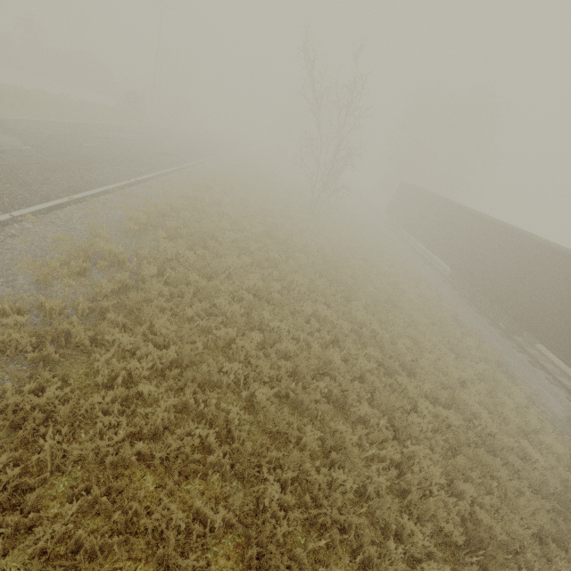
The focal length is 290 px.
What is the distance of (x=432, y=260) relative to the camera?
25203 mm

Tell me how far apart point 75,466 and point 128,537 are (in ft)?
4.32

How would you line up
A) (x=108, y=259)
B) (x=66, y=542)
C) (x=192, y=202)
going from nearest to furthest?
(x=66, y=542)
(x=108, y=259)
(x=192, y=202)

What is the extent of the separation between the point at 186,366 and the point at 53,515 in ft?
10.1

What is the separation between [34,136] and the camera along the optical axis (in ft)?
44.2

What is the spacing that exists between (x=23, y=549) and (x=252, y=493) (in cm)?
289

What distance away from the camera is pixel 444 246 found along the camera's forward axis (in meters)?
20.8

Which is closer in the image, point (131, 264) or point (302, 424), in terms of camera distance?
point (302, 424)

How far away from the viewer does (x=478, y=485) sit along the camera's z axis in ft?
22.0

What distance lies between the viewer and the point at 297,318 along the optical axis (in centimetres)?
962

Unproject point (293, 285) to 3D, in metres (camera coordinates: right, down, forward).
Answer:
(0.33, -0.02, 11.16)

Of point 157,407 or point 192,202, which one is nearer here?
point 157,407

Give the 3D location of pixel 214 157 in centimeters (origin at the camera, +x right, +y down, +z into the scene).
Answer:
(-707, -1276, 2845)

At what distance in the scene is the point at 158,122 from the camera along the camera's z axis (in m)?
33.9

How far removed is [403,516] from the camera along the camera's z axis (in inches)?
201

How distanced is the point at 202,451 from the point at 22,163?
1247cm

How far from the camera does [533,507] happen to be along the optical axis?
648cm

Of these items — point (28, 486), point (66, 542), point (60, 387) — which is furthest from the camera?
point (60, 387)

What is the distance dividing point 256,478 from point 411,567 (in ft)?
9.73

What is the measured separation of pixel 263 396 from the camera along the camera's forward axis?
236 inches

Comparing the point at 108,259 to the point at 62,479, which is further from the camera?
the point at 108,259

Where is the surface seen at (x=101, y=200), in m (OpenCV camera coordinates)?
(-7.22, -3.34, 11.19)
